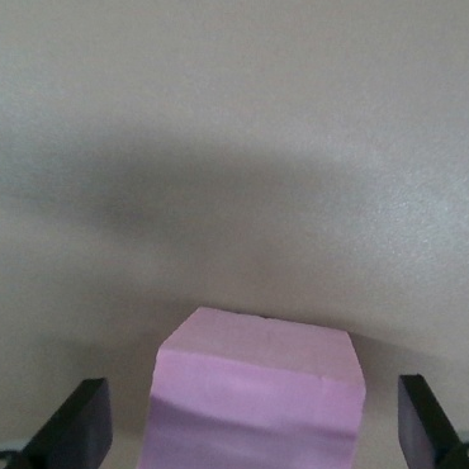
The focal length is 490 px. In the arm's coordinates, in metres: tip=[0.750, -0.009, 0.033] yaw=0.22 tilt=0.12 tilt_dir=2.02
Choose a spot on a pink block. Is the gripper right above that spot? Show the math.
Pink block: at (250, 422)
Going straight down, the gripper lands at: (256, 383)
Error right in the picture ≈ 0.000 m
Error up in the picture ≈ -0.006 m
Picture right, in the arm's axes = (cos(yaw), sin(yaw)) = (cos(0.22), sin(0.22)) = (0.976, 0.218)
Picture up, in the arm's axes = (-sin(yaw), cos(yaw)) = (-0.218, 0.976)
Move = error right × picture right + error up × picture up = 0.000 × (0.976, 0.218) + (-0.006) × (-0.218, 0.976) = (0.001, -0.006) m
Goal = tip + move = (0.750, -0.009) + (0.001, -0.006) = (0.751, -0.015) m
Length of the move = √(0.001² + (-0.006)²) = 0.006 m
Lined up (within 0.02 m)? 0.006 < 0.02, so yes
